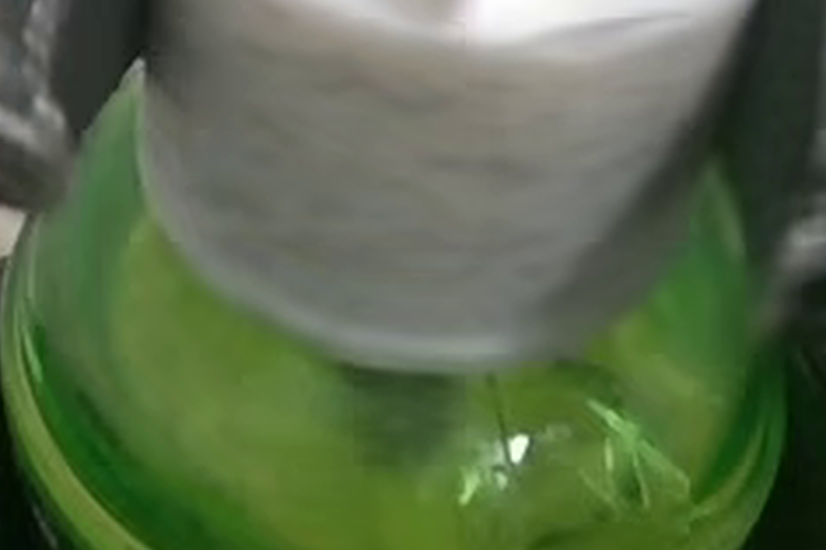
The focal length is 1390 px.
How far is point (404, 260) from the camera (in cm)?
5.6
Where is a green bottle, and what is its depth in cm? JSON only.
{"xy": [390, 506], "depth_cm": 6.2}
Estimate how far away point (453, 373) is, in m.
0.06
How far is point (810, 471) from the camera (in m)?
0.07
